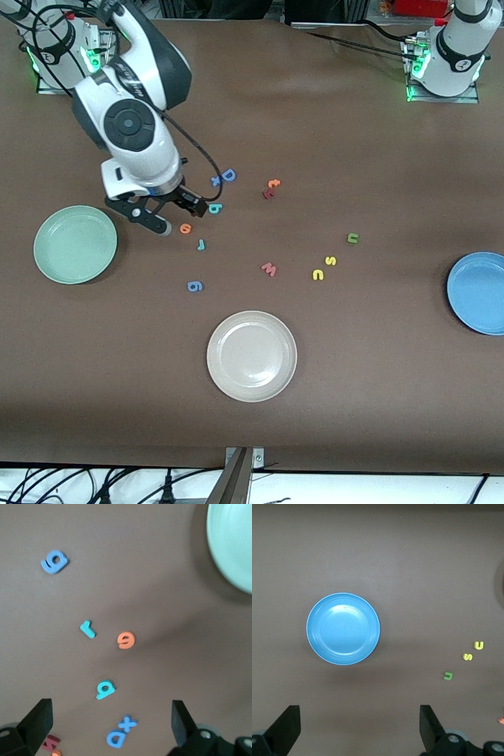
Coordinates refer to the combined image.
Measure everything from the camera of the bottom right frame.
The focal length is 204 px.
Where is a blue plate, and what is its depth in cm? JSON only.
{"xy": [344, 629], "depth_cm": 56.9}
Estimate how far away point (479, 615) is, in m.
0.587
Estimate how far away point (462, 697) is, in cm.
61.8
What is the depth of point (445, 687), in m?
0.611
